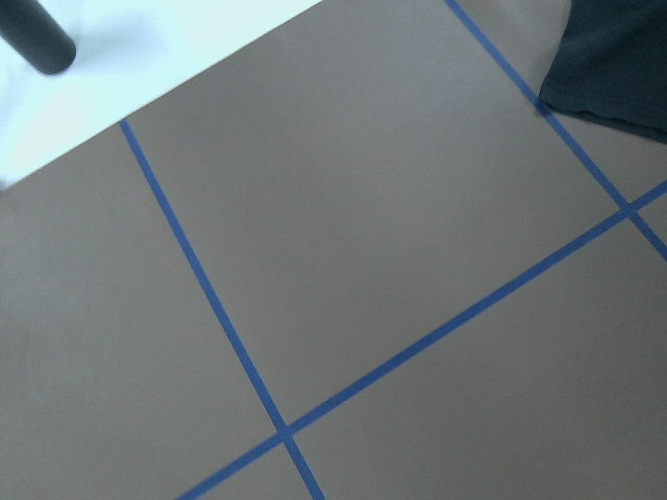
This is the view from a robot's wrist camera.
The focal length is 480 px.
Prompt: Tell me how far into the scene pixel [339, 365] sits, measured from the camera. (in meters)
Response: 0.474 m

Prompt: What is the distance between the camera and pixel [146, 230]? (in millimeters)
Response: 535 mm

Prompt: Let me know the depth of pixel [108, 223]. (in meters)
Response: 0.542 m

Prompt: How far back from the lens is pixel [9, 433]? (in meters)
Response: 0.492 m

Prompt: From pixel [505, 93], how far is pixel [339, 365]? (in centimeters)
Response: 34.3 cm

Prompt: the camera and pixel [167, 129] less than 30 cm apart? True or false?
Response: false

